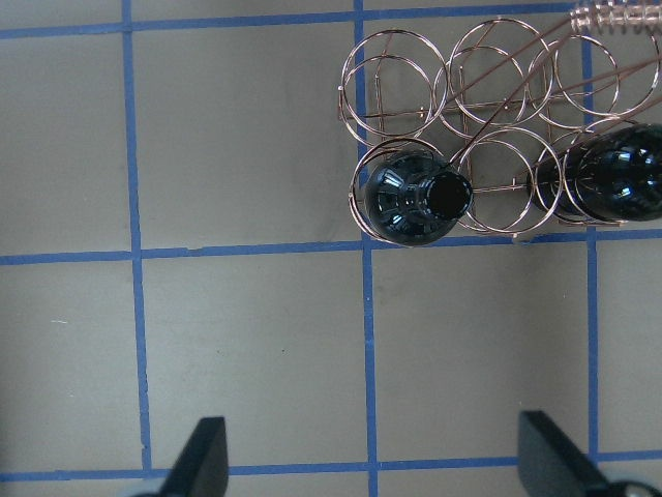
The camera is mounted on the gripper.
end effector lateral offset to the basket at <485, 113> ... Right by 146 mm
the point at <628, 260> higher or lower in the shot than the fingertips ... Higher
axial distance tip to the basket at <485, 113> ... 357 mm
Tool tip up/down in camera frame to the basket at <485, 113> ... Up
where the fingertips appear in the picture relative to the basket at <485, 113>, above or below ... Below
